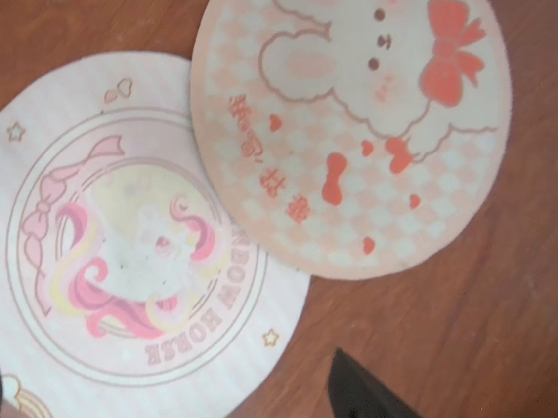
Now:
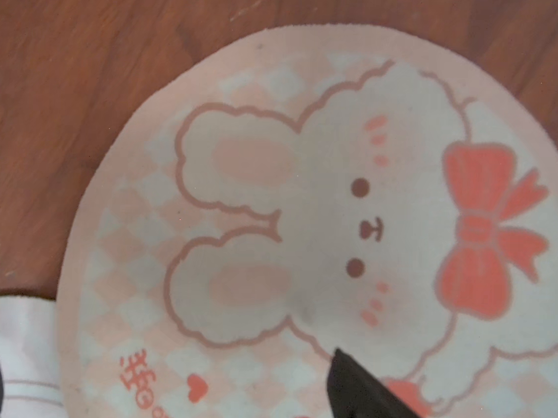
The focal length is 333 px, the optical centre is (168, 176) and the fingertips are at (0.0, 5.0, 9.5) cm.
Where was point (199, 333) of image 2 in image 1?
[278, 90]
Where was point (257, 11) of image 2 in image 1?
out of view
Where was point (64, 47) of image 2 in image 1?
out of view
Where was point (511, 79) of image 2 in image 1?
out of view
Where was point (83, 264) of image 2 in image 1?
[209, 37]
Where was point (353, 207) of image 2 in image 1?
[374, 26]
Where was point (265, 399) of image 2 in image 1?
[315, 137]
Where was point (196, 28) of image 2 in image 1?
out of view
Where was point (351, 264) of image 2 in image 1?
[371, 61]
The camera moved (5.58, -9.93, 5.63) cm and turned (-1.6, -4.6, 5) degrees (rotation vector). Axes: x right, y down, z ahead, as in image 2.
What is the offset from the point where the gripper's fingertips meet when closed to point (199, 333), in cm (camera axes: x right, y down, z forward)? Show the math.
In image 1: (278, 90)
Lens distortion: small
Without the rotation = (278, 90) rotated by (1.6, 4.6, -5) degrees = (301, 66)
Parallax in y = 66 - 333 = -267 px
Pixels from centre = 66 - 176 = -110 px
Depth = (focal length × move down - pixels from centre × move ahead) / parallax = (333 × (-9.93) - (-110) × 5.63) / (-267) = (-3306.69 - (-619.3)) / (-267) = -2687.39 / (-267) = 10.1 cm
Right of the camera ≈ 0.9 cm
Down from the camera ≈ 4.5 cm
Offset = (right, down, depth) - fingertips = (0.9, 4.5, 10.1) - (0.0, 5.0, 9.5) = (0.9, -0.5, 0.6) cm
Would the fingertips close on that exact spot? maybe
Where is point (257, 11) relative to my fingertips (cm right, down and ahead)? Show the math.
In image 1: out of view, so can't triangulate
Depth by eye ≈ 11.0 cm
Right of the camera ≈ 2.9 cm
Down from the camera ≈ -5.1 cm
Offset = (right, down, depth) - fingertips = (2.9, -5.1, 11.0) - (0.0, 5.0, 9.5) = (2.9, -10.1, 1.5) cm
Would the fingertips close on that exact spot? no
